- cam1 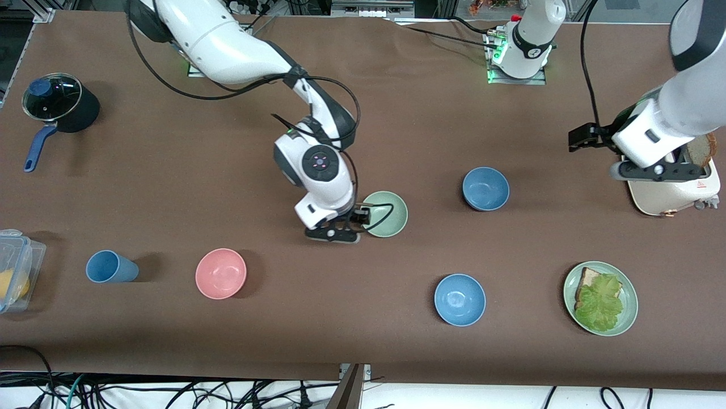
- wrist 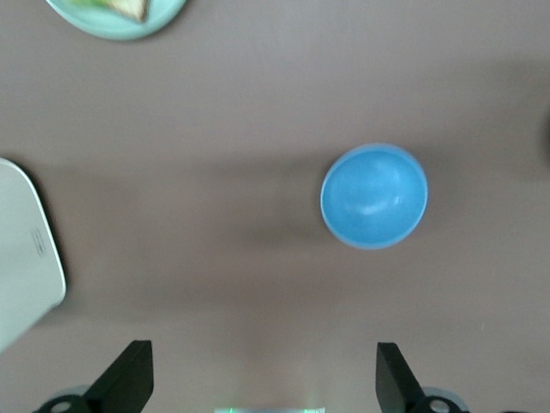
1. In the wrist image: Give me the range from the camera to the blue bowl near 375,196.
516 mm
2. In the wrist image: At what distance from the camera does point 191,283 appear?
581 mm
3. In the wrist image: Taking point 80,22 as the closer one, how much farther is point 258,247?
104 mm
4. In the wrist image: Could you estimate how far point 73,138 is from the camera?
518 mm
